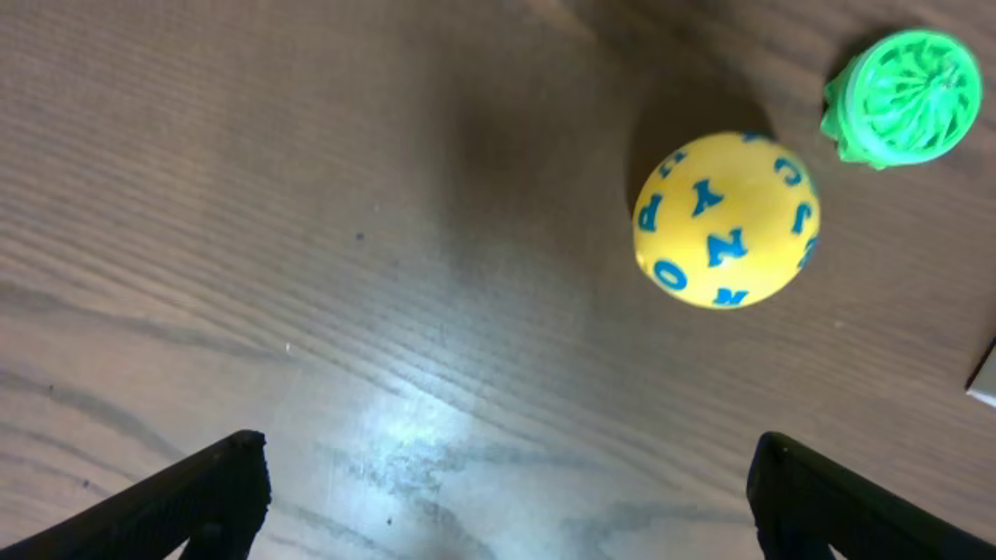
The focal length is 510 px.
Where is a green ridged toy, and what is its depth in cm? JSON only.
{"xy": [903, 97], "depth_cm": 20.0}
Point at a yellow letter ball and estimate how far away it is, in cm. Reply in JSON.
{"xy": [725, 220], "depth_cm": 16.7}
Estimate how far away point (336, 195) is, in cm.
22.9
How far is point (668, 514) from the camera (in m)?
0.240
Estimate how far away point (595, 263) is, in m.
0.231
